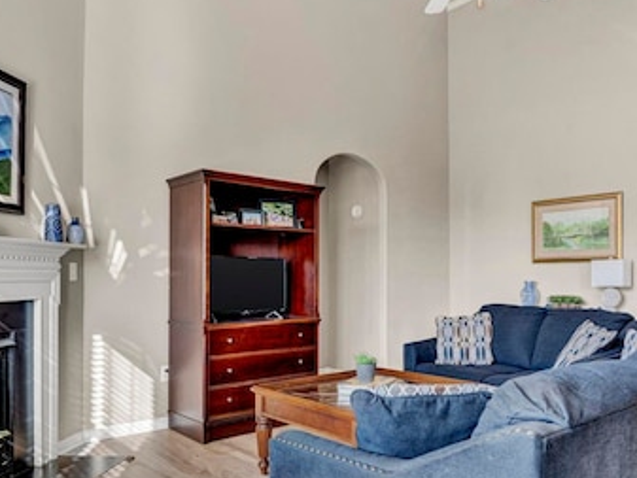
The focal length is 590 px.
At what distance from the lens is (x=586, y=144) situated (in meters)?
5.36

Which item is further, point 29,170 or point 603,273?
point 603,273

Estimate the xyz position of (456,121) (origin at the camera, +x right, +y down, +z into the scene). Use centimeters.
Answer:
(155, -129, 654)

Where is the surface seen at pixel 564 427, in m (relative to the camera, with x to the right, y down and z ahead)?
(0.53, 0.41, 1.22)

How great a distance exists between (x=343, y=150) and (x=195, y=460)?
310 cm

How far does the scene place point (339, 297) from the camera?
6.21 metres

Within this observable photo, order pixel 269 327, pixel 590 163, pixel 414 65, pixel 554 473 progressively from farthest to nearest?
pixel 414 65 > pixel 590 163 > pixel 269 327 > pixel 554 473

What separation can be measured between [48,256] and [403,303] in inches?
135

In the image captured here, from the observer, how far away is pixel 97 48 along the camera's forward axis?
14.6 feet

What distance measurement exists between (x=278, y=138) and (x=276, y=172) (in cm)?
30

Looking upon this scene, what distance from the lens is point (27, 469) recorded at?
358 cm

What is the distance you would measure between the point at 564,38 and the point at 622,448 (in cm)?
518

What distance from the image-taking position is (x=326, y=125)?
557 centimetres

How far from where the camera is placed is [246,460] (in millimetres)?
3719

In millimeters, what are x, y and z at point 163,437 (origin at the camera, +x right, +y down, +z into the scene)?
(-1087, 1422, 4304)

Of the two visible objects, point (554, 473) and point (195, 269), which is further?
point (195, 269)

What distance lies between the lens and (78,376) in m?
4.25

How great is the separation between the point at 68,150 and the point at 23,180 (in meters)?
0.49

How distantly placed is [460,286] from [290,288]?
85.4 inches

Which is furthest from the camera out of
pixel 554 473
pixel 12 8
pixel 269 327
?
pixel 269 327

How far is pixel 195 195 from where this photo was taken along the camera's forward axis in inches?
171

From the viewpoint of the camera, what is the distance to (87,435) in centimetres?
427

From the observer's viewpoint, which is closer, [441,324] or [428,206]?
[441,324]
